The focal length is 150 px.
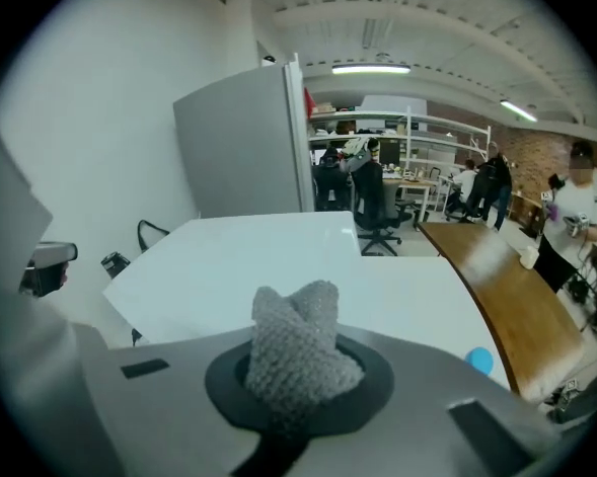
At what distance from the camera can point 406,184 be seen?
182.8 cm

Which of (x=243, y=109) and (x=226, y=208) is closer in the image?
(x=243, y=109)

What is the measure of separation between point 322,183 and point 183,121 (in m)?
1.943

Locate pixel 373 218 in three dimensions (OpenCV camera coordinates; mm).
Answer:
(778, -216, 1485)

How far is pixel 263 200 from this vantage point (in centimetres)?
66.0

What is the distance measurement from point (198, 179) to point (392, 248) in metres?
2.099

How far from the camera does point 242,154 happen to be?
0.569 m

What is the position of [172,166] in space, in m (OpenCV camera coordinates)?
(-0.613, -0.354, 0.593)

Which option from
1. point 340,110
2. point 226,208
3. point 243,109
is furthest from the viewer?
point 340,110

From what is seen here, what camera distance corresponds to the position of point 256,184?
0.628 m

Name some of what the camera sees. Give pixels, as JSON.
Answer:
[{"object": "bunched grey knitted cloth", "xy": [297, 344]}]

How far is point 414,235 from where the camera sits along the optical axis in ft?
6.395

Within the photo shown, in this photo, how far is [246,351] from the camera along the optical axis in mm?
61

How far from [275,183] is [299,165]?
0.414ft

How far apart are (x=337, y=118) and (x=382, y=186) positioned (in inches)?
83.20

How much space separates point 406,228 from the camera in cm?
211.8

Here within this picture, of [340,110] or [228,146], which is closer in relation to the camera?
[228,146]

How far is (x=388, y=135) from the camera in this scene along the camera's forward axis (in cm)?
231.4
